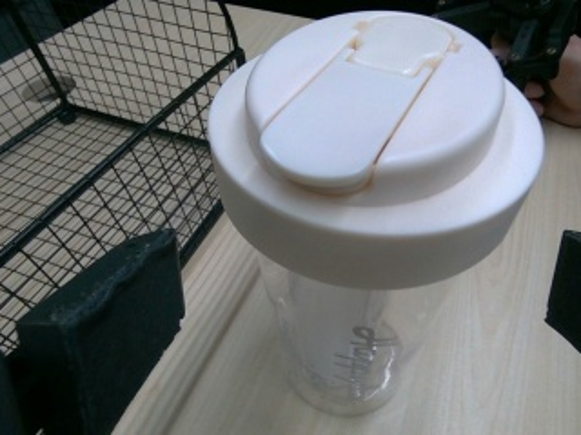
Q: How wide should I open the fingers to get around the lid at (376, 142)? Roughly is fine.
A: 73mm
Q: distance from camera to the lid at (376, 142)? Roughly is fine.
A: 78mm
